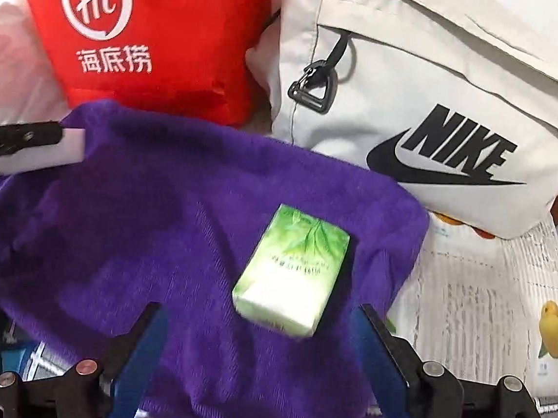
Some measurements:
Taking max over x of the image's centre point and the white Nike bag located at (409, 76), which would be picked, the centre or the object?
the object
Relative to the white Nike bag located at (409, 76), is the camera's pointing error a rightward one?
no
